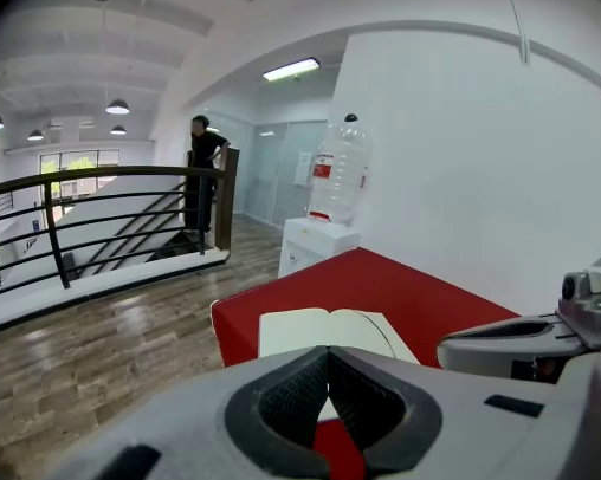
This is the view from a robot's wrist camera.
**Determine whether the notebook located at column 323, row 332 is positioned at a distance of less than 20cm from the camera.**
No.

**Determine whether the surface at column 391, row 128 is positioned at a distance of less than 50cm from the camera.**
No.

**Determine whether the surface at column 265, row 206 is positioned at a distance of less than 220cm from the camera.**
No.

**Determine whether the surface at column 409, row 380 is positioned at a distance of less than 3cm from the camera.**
No.

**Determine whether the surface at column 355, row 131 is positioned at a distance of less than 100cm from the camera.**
Yes.

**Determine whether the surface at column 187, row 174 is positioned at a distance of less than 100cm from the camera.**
No.

